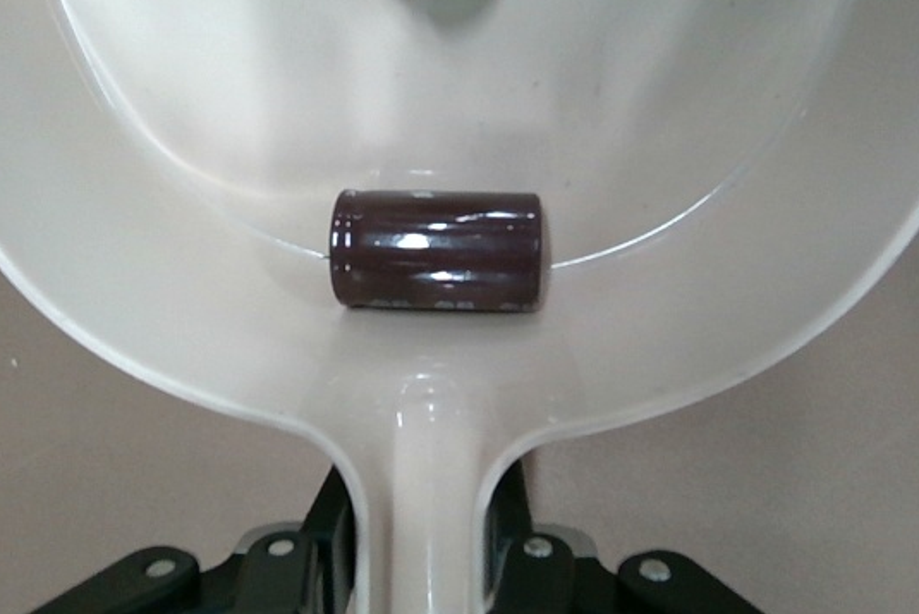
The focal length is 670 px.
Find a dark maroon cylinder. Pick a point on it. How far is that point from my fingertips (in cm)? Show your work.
Where the fingertips would meet: pixel (425, 522), depth ≈ 16.4 cm
Dark maroon cylinder: pixel (406, 250), depth ≈ 15.9 cm
Forward = object depth − fingertip depth = 15.9 − 16.4 = -0.5 cm
Right of the fingertips ≈ -0.4 cm
Down from the fingertips ≈ -6.7 cm
Distance = √(forward² + right² + down²) = √((-0.5)² + (-0.4)² + (-6.7)²) = 6.7 cm
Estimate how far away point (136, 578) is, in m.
0.11
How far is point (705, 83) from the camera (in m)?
0.16
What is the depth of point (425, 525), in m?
0.13
